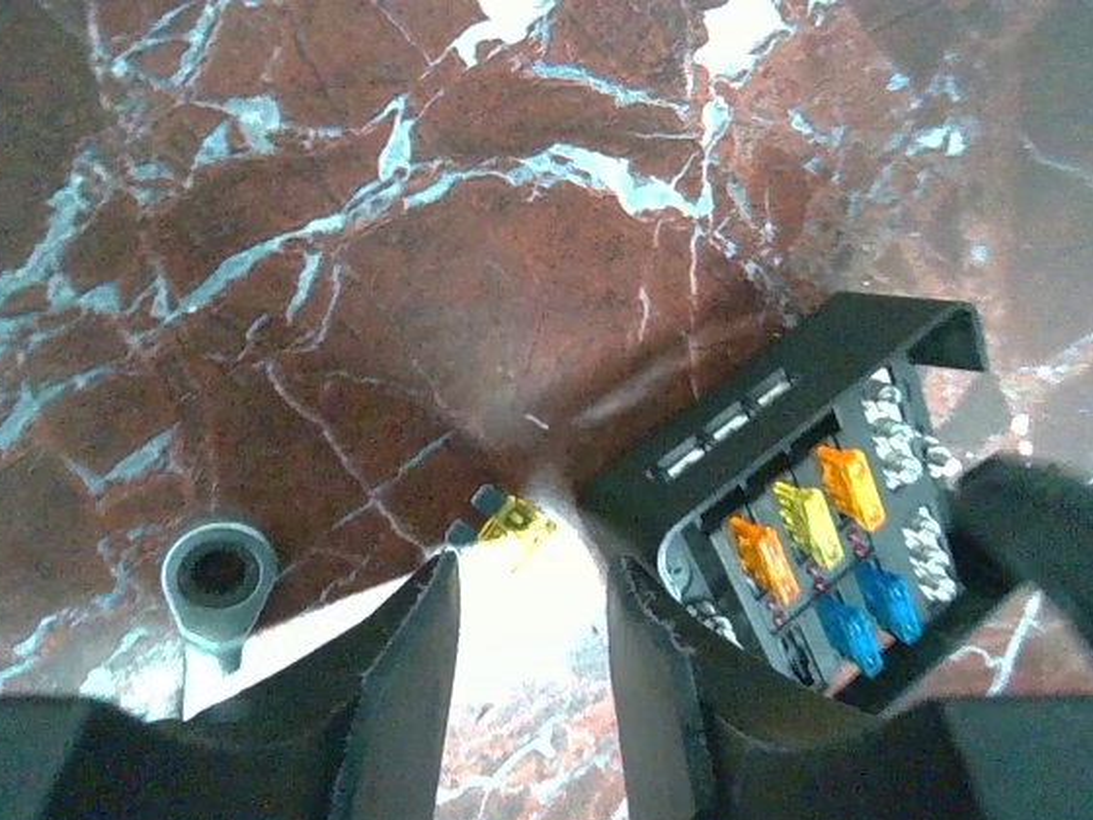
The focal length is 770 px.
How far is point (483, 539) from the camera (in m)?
0.159
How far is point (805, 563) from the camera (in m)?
0.165
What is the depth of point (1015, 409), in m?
0.222
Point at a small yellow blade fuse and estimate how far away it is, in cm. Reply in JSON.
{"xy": [803, 506], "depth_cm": 15.4}
